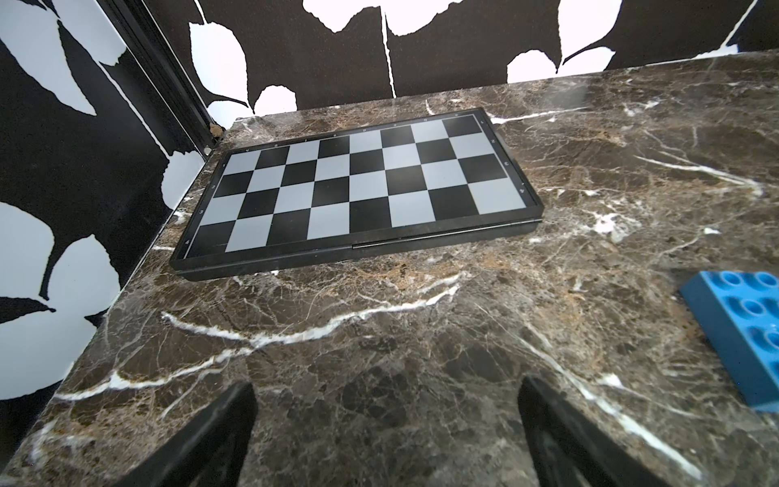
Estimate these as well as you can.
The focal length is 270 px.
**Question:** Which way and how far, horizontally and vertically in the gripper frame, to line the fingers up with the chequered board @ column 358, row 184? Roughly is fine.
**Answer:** Left by 2 cm / up by 2 cm.

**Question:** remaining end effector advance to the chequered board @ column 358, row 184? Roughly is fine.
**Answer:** Roughly 16 cm.

